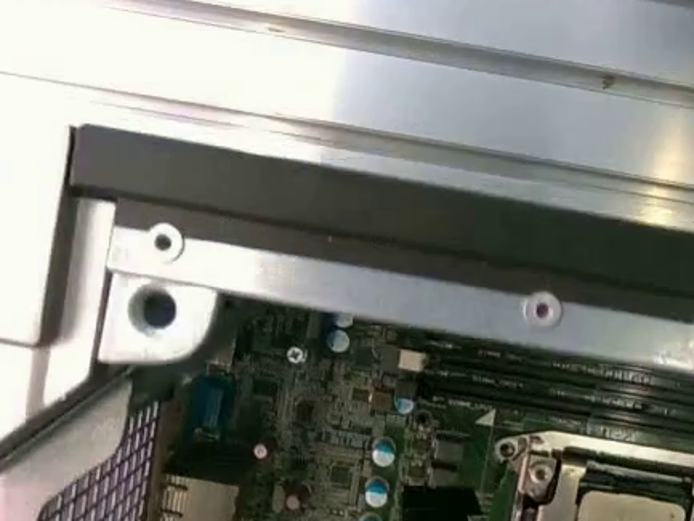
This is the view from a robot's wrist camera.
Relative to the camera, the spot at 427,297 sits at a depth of 3 inches.
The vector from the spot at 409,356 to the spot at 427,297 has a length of 5 inches.
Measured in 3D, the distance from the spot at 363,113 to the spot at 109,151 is 7 inches.
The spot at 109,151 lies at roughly 3 inches from the camera.
